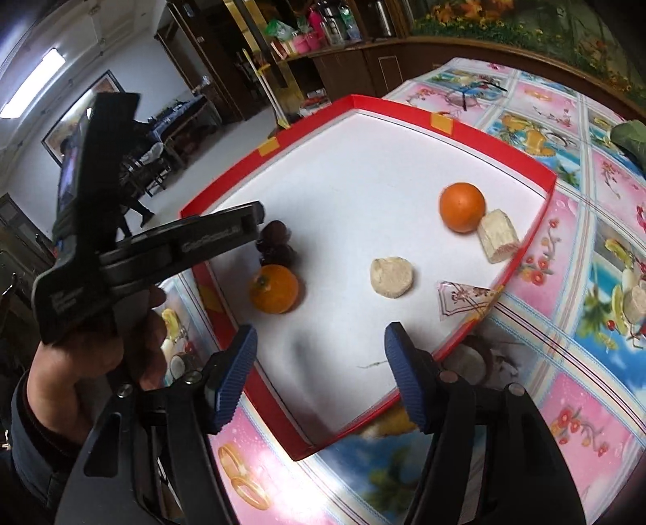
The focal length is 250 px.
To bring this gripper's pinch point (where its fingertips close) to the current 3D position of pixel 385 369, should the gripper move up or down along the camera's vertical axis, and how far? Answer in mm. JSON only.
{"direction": "down", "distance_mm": 20}

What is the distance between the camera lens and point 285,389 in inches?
5.37

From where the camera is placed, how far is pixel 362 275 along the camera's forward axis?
6.29 inches

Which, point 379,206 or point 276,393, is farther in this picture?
point 379,206

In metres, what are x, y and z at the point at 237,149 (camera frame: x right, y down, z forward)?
(-0.914, -1.296, 2.444)

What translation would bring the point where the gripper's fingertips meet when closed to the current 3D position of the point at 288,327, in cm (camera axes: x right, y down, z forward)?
(-2.2, 0.3, 2.9)

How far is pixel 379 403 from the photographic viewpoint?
0.375ft

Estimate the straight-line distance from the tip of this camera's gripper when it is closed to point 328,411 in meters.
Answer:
0.045

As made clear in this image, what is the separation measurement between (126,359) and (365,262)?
0.159 meters

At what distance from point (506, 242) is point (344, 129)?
0.227 meters

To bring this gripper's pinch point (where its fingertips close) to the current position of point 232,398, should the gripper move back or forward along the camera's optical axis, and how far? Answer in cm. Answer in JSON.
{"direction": "back", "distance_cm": 5.2}

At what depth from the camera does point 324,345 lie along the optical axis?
14.4 centimetres

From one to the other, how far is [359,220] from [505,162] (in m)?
0.145

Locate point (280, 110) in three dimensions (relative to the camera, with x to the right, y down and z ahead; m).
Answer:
(-0.326, -1.296, 1.768)

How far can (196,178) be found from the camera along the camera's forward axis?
248.5cm

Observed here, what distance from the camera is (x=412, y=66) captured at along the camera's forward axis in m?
0.943

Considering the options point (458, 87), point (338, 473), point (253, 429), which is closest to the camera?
point (338, 473)

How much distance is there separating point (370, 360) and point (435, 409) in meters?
0.069

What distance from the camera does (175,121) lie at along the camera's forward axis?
8.251 ft

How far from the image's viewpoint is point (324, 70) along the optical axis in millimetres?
1215

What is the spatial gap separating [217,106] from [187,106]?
0.540 m

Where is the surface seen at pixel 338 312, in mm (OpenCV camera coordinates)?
(11, 29, 152)

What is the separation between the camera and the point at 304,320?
0.157 meters

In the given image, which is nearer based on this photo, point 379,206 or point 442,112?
point 379,206

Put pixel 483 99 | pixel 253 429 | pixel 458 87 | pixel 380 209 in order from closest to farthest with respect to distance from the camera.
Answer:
pixel 253 429 < pixel 380 209 < pixel 483 99 < pixel 458 87
